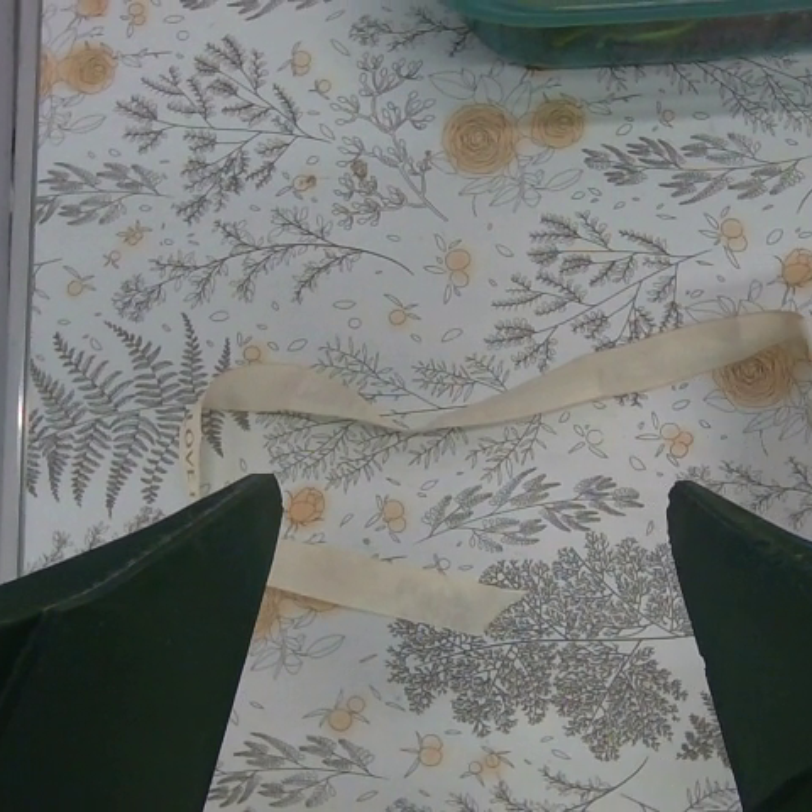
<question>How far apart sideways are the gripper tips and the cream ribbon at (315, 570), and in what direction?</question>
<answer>left by 8.0 cm</answer>
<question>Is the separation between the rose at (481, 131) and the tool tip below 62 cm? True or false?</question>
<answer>true</answer>
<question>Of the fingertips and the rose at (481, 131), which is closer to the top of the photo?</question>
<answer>the rose at (481, 131)</answer>
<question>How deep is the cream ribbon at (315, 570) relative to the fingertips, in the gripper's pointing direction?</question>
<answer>roughly 6.9 cm</answer>
